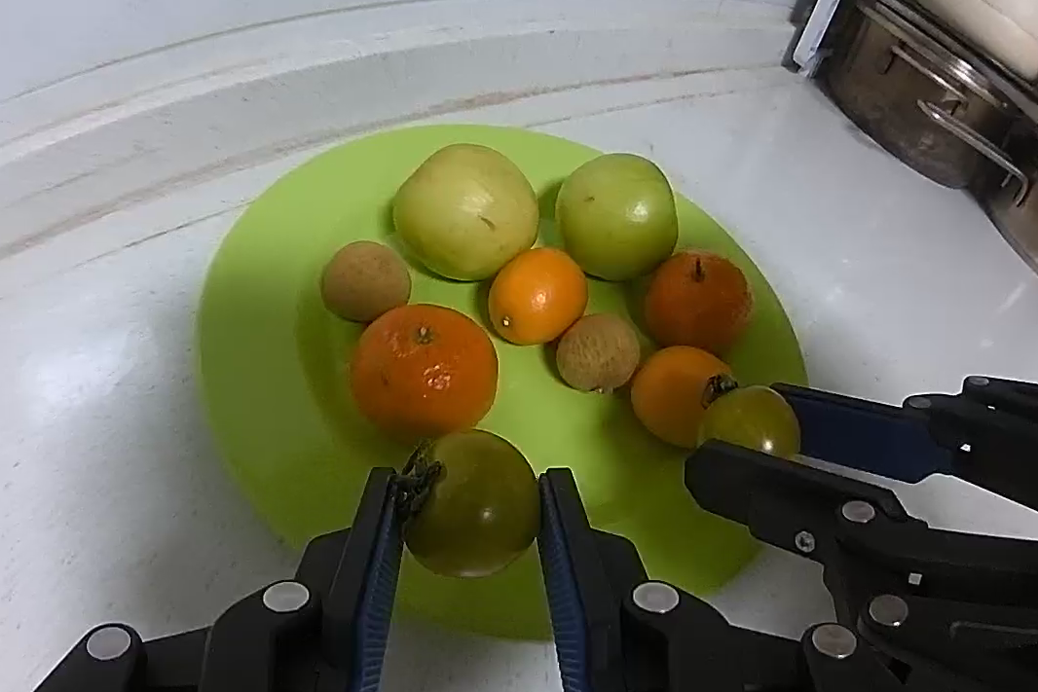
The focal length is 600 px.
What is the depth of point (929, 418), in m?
0.115
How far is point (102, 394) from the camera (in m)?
0.177
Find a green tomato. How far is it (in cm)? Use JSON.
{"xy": [613, 201], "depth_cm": 20.9}
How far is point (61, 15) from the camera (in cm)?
16.8
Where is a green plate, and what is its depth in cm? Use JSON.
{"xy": [294, 439], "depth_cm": 16.4}
